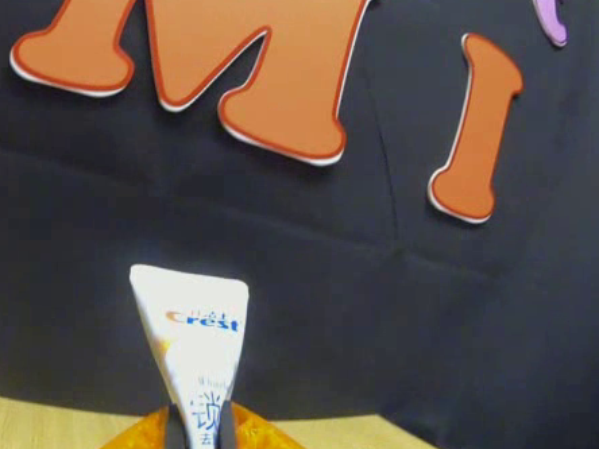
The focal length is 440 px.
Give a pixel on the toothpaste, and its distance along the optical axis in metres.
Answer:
[192,355], 0.132 metres

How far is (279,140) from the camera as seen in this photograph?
484 millimetres

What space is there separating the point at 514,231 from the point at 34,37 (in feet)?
2.716

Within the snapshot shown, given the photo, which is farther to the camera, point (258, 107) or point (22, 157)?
point (258, 107)

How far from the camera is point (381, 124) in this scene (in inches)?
21.73

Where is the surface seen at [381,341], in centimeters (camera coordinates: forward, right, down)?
(63.9, 13.2, 20.3)

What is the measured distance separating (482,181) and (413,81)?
229mm

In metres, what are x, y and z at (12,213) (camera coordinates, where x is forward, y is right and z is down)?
(0.358, -0.280, -0.011)

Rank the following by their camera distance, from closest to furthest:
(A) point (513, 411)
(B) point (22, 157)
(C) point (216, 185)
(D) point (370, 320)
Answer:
(B) point (22, 157) < (C) point (216, 185) < (D) point (370, 320) < (A) point (513, 411)

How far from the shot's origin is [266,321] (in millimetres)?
528

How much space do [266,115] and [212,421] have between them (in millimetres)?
410

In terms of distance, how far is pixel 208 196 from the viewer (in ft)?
1.504

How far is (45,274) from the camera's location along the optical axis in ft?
1.265

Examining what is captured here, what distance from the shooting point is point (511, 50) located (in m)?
0.679

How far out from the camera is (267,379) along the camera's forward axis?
55.2 cm

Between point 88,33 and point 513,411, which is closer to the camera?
point 88,33

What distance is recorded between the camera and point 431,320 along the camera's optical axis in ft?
2.259

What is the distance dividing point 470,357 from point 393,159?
1.632ft
